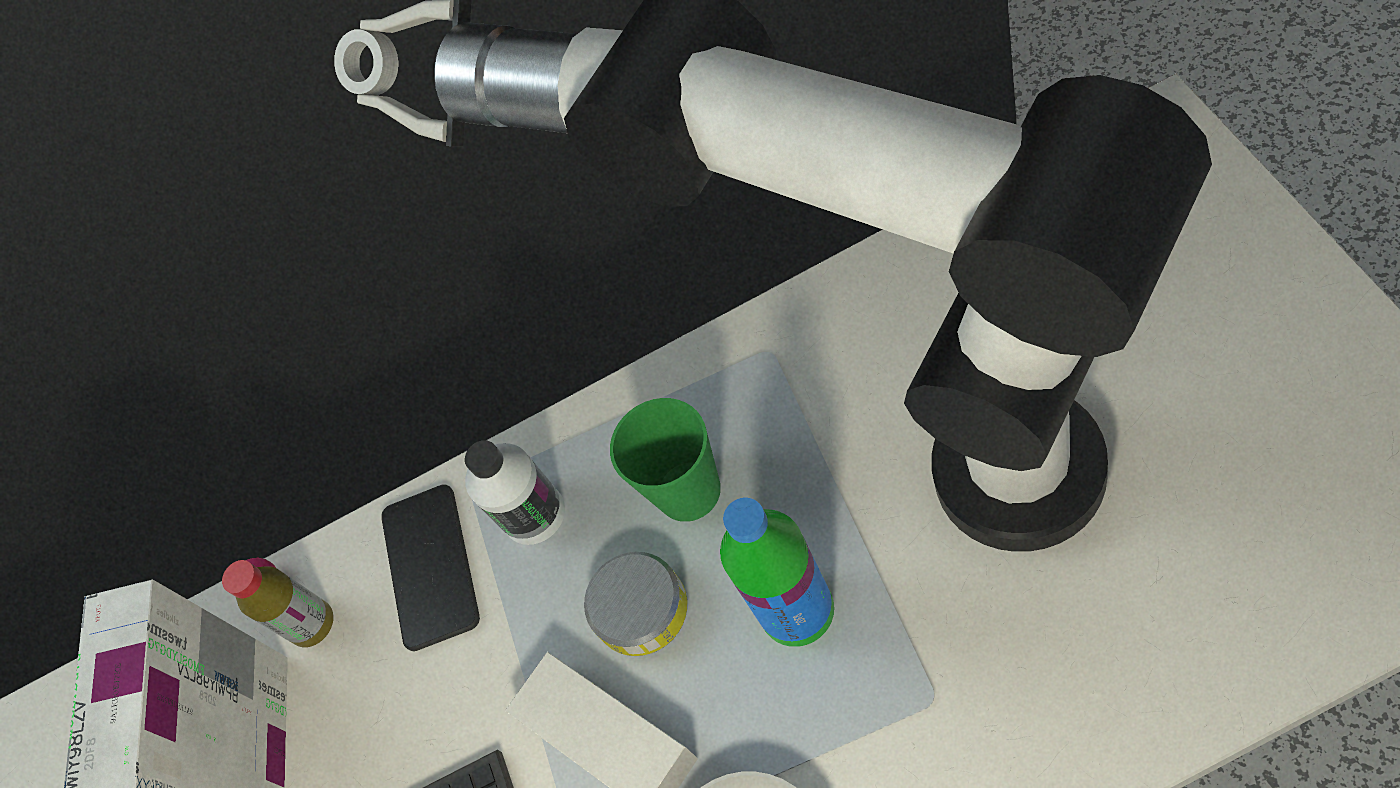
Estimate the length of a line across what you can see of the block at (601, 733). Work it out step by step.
Real size: about 5.9 cm
Endpoints: (580, 766), (622, 704)
Size in the image = sqrt((622 - 580)^2 + (766 - 704)^2) = 75 px
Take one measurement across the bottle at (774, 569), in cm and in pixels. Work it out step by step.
Real size: about 6.1 cm
Endpoints: (737, 589), (810, 552)
Size in the image = sqrt((810 - 737)^2 + (589 - 552)^2) = 82 px
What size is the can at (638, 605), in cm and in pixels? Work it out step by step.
Real size: about 8.9 cm
Endpoints: (600, 567), (672, 639)
Size in the image = sqrt((672 - 600)^2 + (639 - 567)^2) = 102 px
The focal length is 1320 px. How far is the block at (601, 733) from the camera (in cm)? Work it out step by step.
Depth = focal length * real size / size in the image = 1320 * 5.9 / 75 = 103.8 cm
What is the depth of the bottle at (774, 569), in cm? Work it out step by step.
Depth = focal length * real size / size in the image = 1320 * 6.1 / 82 = 98.2 cm
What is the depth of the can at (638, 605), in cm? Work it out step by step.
Depth = focal length * real size / size in the image = 1320 * 8.9 / 102 = 115.2 cm
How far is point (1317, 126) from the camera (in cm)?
199.4
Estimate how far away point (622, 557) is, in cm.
114.1
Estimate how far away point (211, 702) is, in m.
1.082
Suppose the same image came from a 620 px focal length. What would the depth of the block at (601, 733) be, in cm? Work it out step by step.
Depth = focal length * real size / size in the image = 620 * 5.9 / 75 = 48.8 cm
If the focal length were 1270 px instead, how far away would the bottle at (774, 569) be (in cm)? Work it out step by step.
Depth = focal length * real size / size in the image = 1270 * 6.1 / 82 = 94.5 cm
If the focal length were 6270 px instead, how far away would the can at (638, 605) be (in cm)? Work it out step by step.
Depth = focal length * real size / size in the image = 6270 * 8.9 / 102 = 547.1 cm
